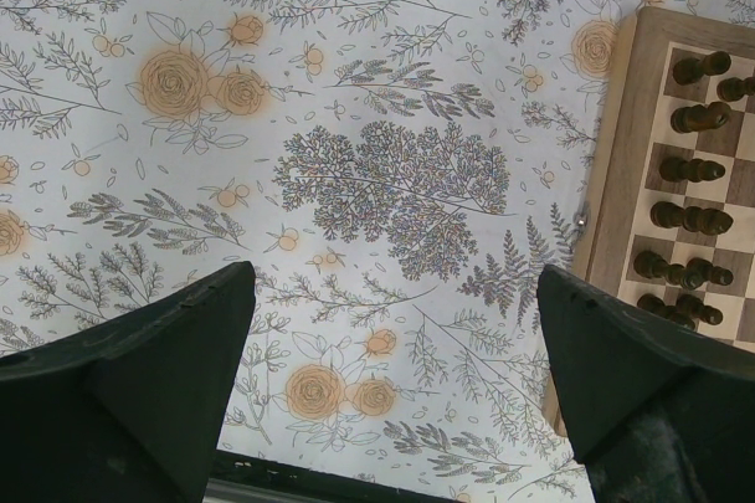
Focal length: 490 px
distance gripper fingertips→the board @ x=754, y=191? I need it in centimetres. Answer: 30.0cm, roughly.
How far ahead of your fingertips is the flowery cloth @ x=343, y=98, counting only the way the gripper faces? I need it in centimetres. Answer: Looks like 17.5cm.
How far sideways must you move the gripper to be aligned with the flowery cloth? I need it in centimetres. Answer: Approximately 3.5cm to the left.
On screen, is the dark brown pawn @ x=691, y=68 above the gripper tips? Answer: Yes.
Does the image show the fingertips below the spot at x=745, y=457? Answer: No.
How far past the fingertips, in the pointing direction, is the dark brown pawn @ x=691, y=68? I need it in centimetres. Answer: I'd say 18.2cm.
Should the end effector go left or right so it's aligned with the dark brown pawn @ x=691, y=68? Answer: Right!
